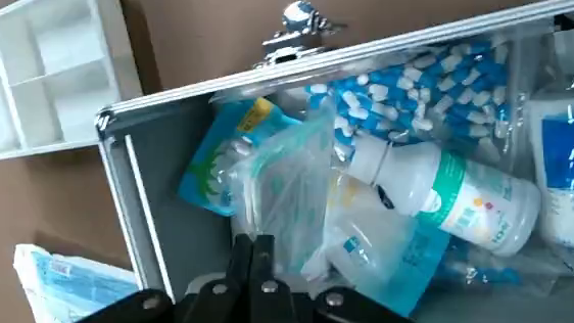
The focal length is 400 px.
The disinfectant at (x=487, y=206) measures 4.2 cm across.
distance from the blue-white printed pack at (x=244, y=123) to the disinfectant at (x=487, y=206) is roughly 16.1 cm
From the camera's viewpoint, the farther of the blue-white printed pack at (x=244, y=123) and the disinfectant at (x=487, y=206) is the blue-white printed pack.
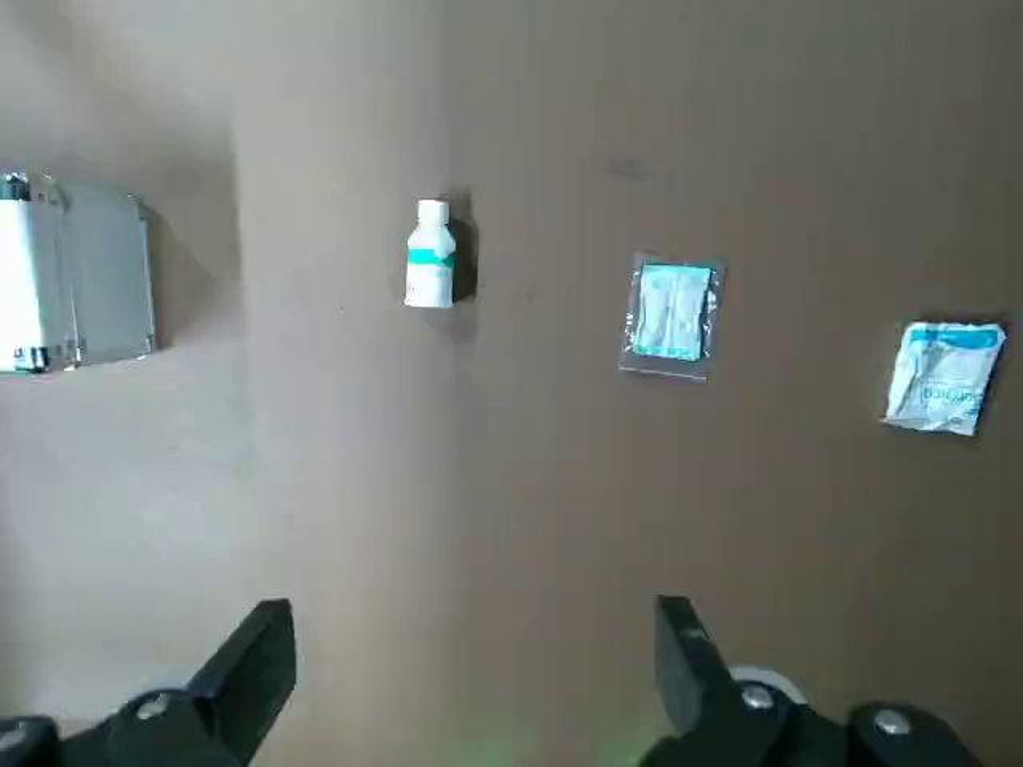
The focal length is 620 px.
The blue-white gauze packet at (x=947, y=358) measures 8.7 cm across.
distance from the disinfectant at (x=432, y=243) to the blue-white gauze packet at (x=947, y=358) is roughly 51.0 cm
